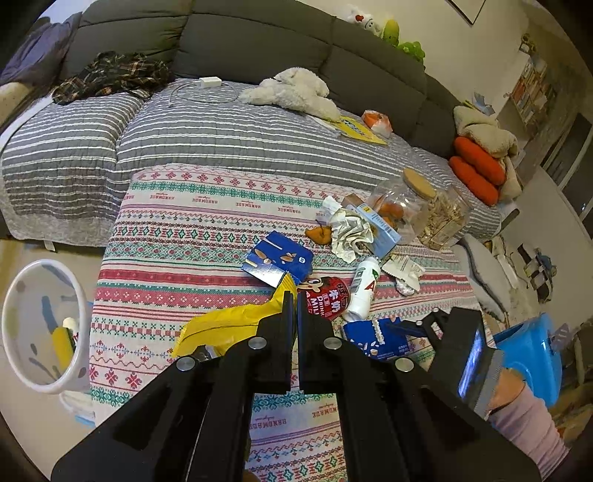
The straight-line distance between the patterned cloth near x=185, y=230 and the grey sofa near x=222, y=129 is 22.8 cm.
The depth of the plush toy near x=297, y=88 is 51.5 cm.
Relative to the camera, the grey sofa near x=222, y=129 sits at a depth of 39.3 cm.
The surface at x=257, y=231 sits 33.7 cm from the camera.
